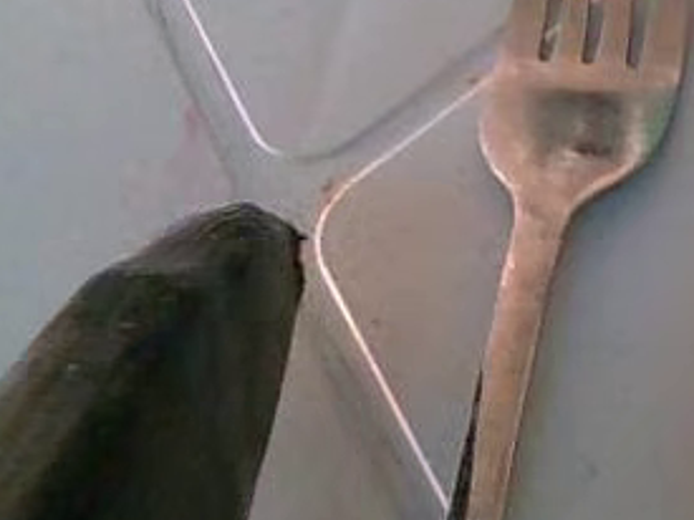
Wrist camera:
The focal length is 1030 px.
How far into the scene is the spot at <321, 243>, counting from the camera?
121 mm
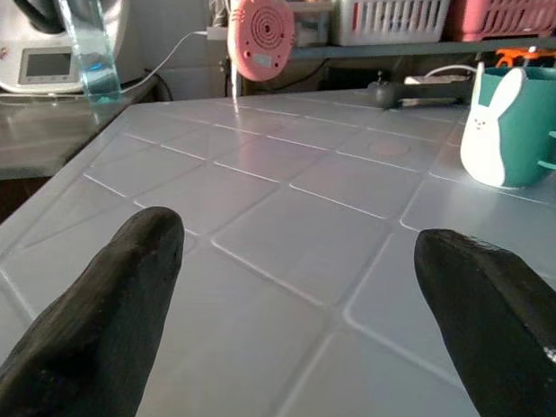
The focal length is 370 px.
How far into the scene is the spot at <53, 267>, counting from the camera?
234 mm
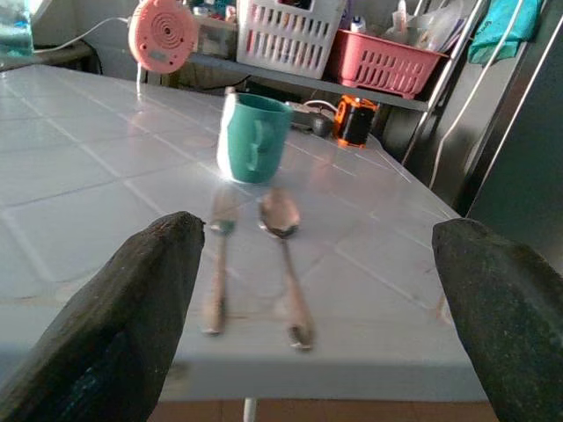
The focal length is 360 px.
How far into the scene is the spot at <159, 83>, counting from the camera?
845 mm
